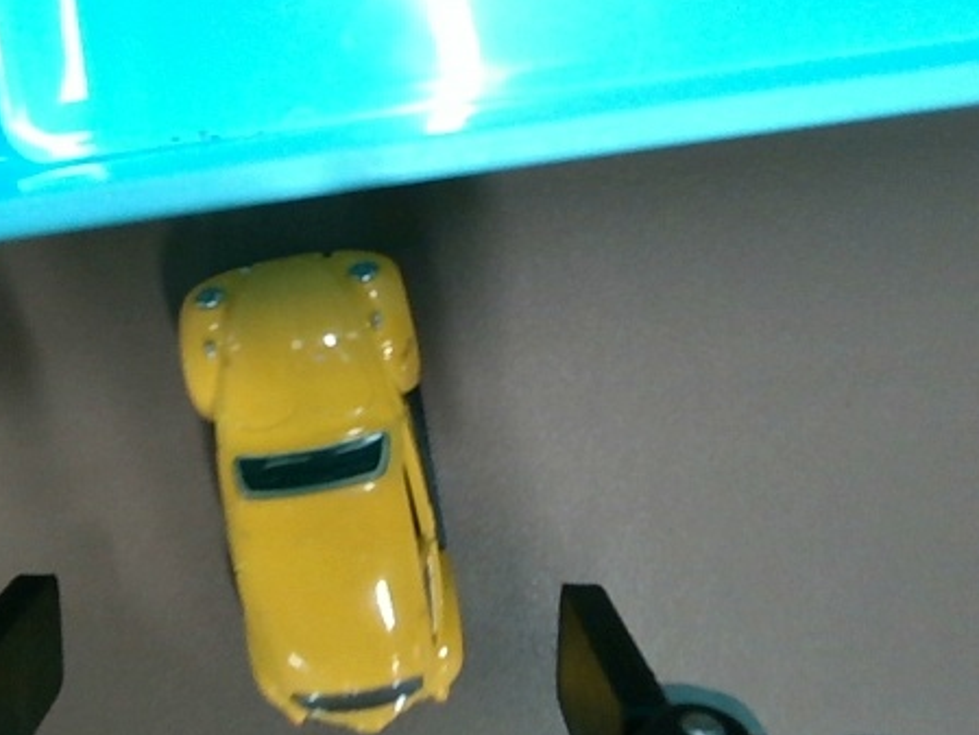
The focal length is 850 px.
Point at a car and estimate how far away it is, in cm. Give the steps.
Pixel: (319, 485)
Endpoints: (277, 258), (385, 726)
Apparent size = √((385 − 277)² + (726 − 258)²) = 480 px
True size ≈ 9.8 cm
Depth = focal length × true size / apparent size = 850 × 9.8 / 480 = 17.4 cm
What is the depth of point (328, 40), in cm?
17.6
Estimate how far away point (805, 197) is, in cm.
18.5
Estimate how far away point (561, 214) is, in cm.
18.5
